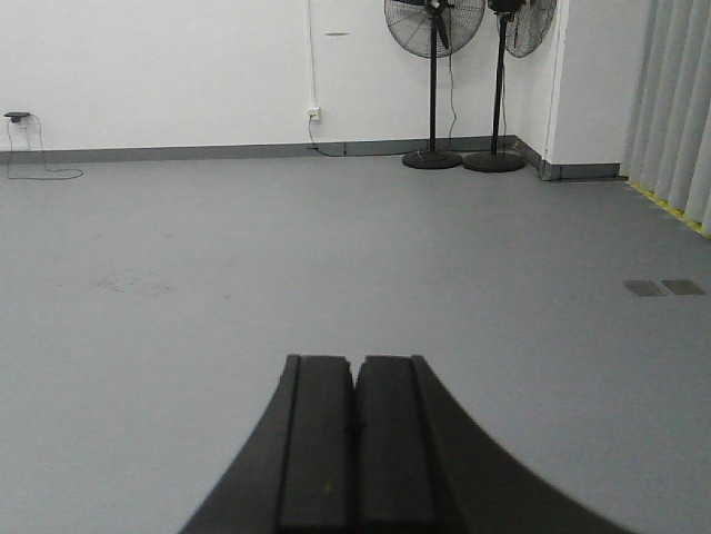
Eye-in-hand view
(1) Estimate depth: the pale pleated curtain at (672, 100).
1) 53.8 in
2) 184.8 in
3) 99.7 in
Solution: 3)
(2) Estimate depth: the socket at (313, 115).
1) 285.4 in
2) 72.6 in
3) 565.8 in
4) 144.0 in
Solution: 4)
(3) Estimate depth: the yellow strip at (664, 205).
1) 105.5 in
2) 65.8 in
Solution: 1)
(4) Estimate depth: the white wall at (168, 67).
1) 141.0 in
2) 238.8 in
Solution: 1)
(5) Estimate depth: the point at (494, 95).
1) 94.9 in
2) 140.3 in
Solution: 2)
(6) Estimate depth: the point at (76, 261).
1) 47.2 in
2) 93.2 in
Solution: 2)
